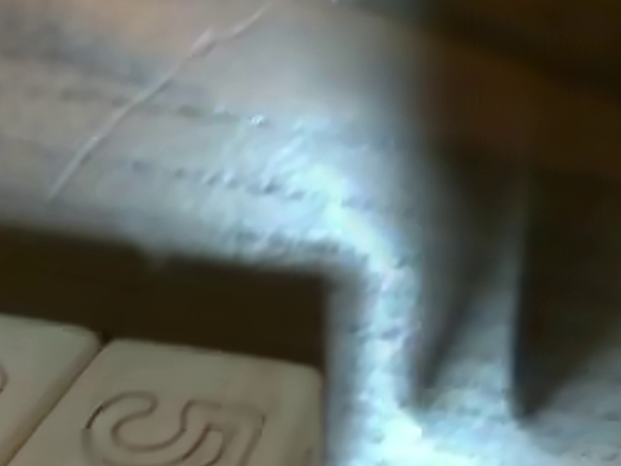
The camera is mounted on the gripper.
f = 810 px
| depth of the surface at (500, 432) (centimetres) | 10.3 |
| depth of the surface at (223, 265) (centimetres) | 10.2 |
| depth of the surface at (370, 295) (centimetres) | 9.9 |
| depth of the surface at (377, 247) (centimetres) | 9.5 |
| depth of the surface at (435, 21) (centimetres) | 8.2 |
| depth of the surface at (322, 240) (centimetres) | 9.7 |
